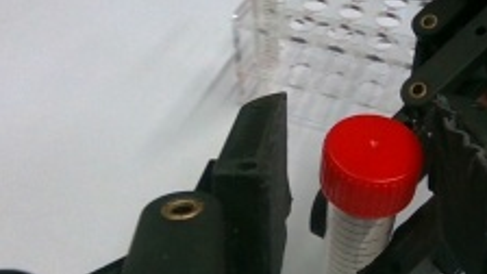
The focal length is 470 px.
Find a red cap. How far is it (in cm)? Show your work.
Location: (372, 151)
Endpoints: (321, 158), (420, 175)
Size in pixels = sqrt((420 - 321)**2 + (175 - 158)**2) = 100 px
True size ~ 2.0 cm
Depth = focal length * true size / size in pixels = 470 * 2.0 / 100 = 9.4 cm
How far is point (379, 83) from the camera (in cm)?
28.7
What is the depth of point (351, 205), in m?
0.10
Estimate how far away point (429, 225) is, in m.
0.12
